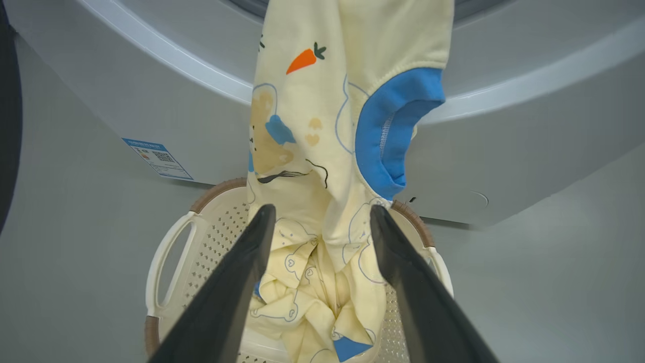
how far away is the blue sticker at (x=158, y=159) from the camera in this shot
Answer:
386 millimeters
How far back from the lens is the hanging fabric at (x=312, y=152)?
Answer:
204 millimeters
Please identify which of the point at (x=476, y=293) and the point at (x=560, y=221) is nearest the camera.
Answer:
The point at (x=476, y=293)
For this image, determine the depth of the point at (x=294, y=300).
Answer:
325 millimeters
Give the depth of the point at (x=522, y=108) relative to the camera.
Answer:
207 millimeters
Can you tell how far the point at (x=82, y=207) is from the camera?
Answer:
435 millimeters
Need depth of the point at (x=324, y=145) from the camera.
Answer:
202 millimeters
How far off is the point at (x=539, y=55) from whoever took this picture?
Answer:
181 millimeters
